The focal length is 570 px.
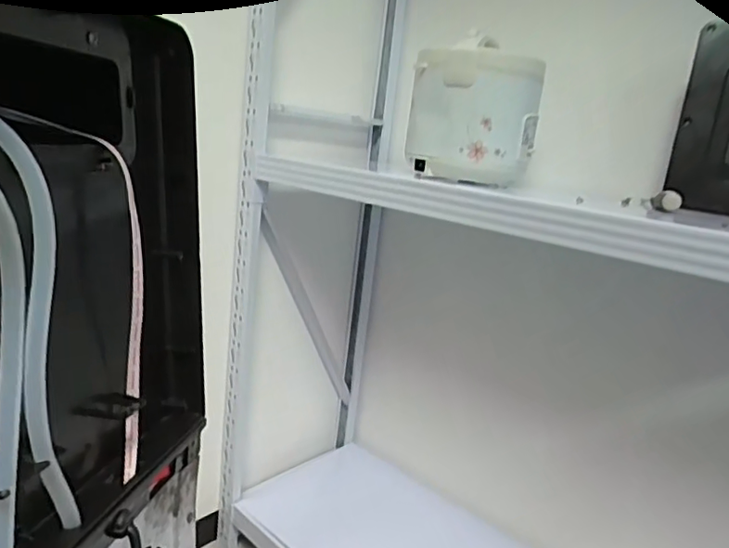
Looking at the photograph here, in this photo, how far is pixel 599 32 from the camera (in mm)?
1145

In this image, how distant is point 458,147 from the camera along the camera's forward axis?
902mm

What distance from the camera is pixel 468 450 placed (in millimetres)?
1433

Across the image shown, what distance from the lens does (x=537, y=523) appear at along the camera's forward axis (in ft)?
4.30

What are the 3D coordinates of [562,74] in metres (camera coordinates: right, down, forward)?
(0.433, -0.435, 1.237)

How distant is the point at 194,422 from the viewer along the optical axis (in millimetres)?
448

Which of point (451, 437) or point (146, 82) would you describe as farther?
point (451, 437)

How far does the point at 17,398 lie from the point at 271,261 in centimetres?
100.9

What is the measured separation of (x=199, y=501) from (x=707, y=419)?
1.11 metres

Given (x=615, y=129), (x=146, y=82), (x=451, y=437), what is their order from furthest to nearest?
(x=451, y=437) → (x=615, y=129) → (x=146, y=82)

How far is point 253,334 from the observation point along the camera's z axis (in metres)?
1.32

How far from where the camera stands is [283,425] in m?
1.50

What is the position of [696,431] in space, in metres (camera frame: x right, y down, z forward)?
(0.584, 0.277, 0.995)

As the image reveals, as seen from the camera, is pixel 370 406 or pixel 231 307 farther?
pixel 370 406

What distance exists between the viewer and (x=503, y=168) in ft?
3.10

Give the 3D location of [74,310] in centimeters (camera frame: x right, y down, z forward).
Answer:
(-18.7, 2.4, 36.5)

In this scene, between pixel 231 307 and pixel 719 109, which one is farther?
pixel 231 307

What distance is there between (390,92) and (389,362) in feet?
2.38

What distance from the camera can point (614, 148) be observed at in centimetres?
109.1

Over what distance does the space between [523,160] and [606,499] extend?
71.8 centimetres

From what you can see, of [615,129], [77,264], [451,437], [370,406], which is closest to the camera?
[77,264]

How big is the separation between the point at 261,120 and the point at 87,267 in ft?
2.74

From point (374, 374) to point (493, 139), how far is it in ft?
2.87
